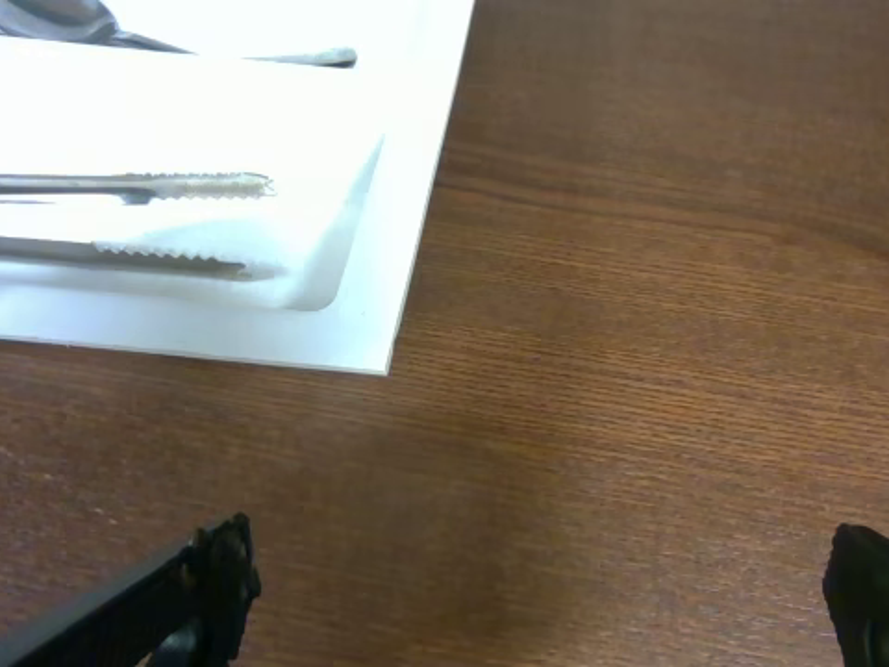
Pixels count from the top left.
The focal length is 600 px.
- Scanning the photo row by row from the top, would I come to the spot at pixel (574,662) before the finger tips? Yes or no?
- No.
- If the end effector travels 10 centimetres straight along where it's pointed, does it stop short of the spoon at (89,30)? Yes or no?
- Yes
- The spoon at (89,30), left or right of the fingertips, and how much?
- It comes to 20.9 centimetres left.
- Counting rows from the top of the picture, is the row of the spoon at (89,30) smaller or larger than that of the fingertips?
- The row number is smaller for the spoon at (89,30).
